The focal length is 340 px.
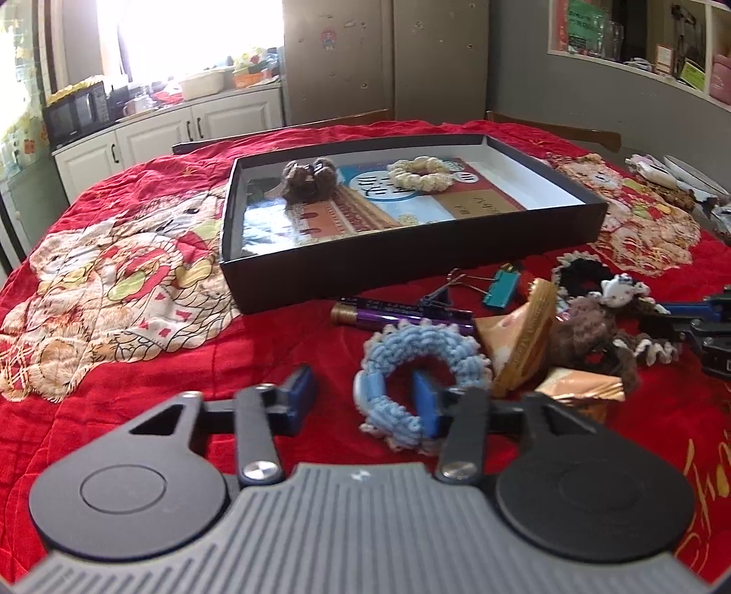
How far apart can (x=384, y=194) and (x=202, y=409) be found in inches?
10.88

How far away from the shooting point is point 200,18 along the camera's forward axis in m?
1.36

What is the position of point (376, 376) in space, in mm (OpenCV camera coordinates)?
(6, 38, 145)

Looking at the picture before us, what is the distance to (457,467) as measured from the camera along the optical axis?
6.1 cm

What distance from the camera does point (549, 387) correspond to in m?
0.13

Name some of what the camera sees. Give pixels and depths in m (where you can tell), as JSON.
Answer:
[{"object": "red-covered table", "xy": [283, 347], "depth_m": 0.186}, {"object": "cream scrunchie", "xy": [423, 172], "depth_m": 0.347}, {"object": "blue scrunchie", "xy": [423, 361]}, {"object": "black tray", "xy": [411, 265], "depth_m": 0.220}]

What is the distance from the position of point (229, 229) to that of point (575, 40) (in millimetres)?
1374

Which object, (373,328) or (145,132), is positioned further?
(145,132)

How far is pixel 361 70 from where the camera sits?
1.17 m

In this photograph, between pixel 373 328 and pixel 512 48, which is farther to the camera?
pixel 512 48

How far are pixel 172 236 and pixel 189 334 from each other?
0.490 feet

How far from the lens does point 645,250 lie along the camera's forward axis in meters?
0.26

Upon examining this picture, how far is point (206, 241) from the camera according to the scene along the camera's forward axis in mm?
280

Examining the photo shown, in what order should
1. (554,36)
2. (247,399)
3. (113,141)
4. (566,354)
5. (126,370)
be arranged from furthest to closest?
(113,141), (554,36), (126,370), (566,354), (247,399)

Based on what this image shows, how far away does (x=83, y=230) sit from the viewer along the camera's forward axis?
32.6 cm

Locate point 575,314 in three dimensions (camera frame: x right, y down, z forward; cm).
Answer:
(10.5, 1.2, 14.4)

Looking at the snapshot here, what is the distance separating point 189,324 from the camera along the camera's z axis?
20.3 cm

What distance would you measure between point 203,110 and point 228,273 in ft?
5.43
